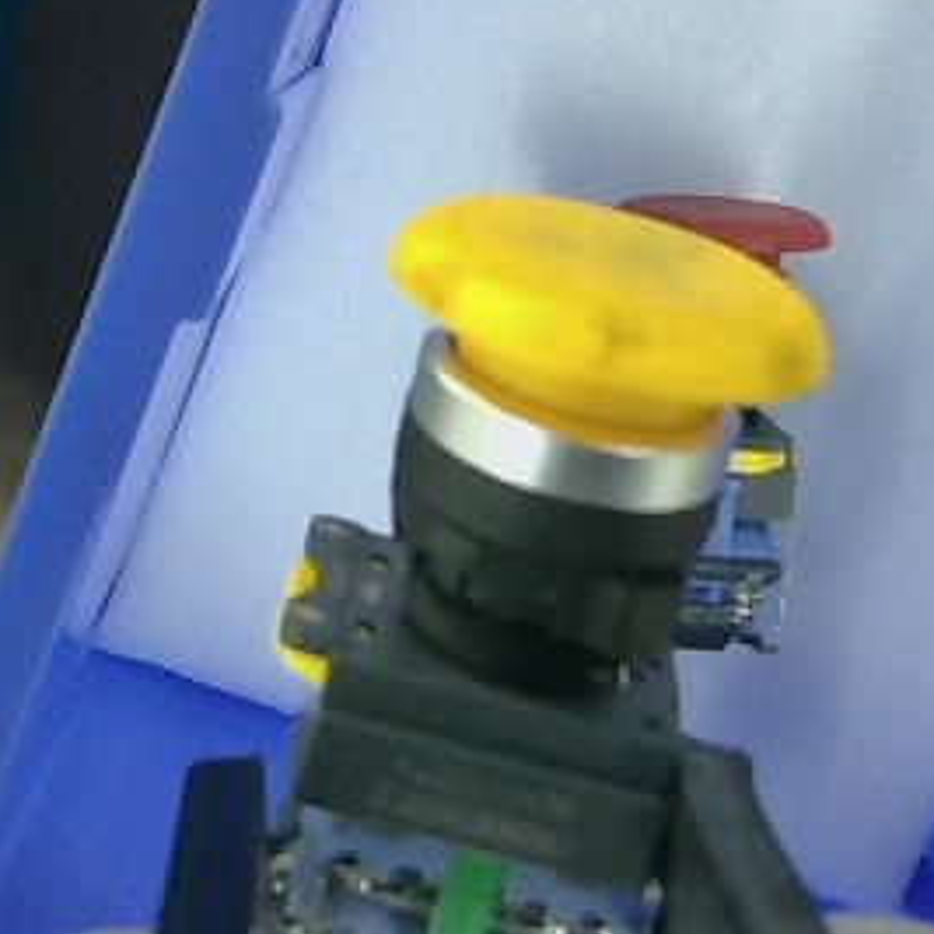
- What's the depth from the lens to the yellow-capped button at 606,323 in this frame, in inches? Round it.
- roughly 6 in
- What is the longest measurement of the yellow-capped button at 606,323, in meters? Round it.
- roughly 0.04 m
